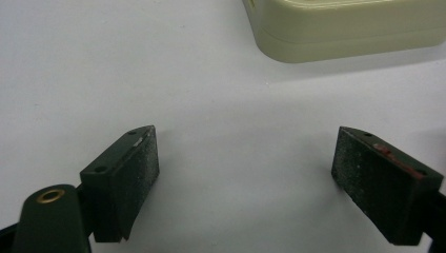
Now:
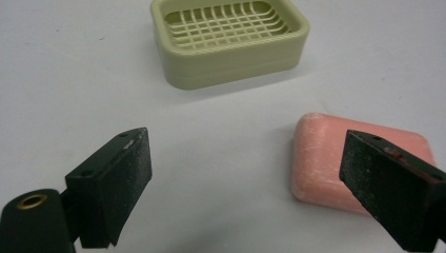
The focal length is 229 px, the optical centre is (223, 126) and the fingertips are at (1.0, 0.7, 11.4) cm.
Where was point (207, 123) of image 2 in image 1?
[317, 112]
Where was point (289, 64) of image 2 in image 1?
[436, 38]
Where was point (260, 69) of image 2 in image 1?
[394, 41]
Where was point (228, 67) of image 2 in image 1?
[354, 35]
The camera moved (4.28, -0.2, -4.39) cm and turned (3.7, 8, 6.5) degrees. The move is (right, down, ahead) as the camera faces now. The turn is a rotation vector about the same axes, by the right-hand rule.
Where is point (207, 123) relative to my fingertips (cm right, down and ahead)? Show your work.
In image 1: (317, 112)
Lens distortion: small
Without the rotation = (317, 112) rotated by (-3.7, -8, -6.5) degrees = (280, 119)
Shift in x = 280 - 207 = 73 px
Pixels from centre = 280 - 223 = 57 px
Depth = (focal length * move right - pixels from centre * move ahead) / shift = (229 * 4.28 - 57 * (-4.39)) / 73 = (980.12 - (-250.23)) / 73 = 1230.35 / 73 = 16.9 cm
Right of the camera = (x - centre x) * depth / focal length = (207 - 223) * 16.9 / 229 = -1.2 cm
Down from the camera = (y - centre y) * depth / focal length = (123 - 126) * 16.9 / 229 = -0.2 cm
Offset = (right, down, depth) - fingertips = (-1.2, -0.2, 16.9) - (1.0, 0.7, 11.4) = (-2.2, -0.9, 5.5) cm
Is that point where the fingertips would close? no
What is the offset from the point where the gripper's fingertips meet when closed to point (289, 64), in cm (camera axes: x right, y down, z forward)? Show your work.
In image 1: (436, 38)
Lens distortion: small
Without the rotation = (436, 38) rotated by (-3.7, -8, -6.5) degrees = (370, 44)
Shift in x = 370 - 289 = 81 px
Pixels from centre = 370 - 223 = 147 px
Depth = (focal length * move right - pixels from centre * move ahead) / shift = (229 * 4.28 - 147 * (-4.39)) / 81 = (980.12 - (-645.33)) / 81 = 1625.45 / 81 = 20.1 cm
Right of the camera = (x - centre x) * depth / focal length = (289 - 223) * 20.1 / 229 = 5.8 cm
Down from the camera = (y - centre y) * depth / focal length = (64 - 126) * 20.1 / 229 = -5.4 cm
Offset = (right, down, depth) - fingertips = (5.8, -5.4, 20.1) - (1.0, 0.7, 11.4) = (4.8, -6.1, 8.7) cm
Is that point where the fingertips would close? no
